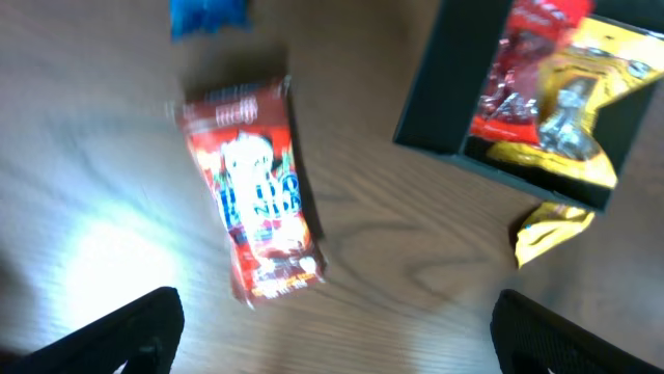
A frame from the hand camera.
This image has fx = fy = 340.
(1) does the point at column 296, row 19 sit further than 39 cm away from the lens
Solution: No.
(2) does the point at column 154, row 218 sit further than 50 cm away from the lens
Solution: No.
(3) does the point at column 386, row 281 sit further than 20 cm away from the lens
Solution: Yes.
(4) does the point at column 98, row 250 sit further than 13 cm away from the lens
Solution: Yes.
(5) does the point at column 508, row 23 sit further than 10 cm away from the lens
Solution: Yes.
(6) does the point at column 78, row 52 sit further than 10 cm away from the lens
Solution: Yes.
